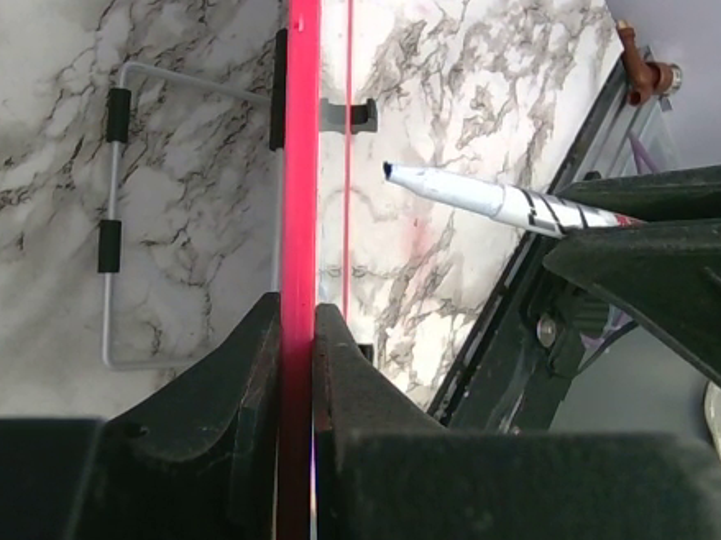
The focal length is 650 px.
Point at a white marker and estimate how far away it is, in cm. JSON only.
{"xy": [536, 212], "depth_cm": 16.1}
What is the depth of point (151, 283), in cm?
33.2
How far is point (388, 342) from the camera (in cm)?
45.1
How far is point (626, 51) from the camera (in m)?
0.725
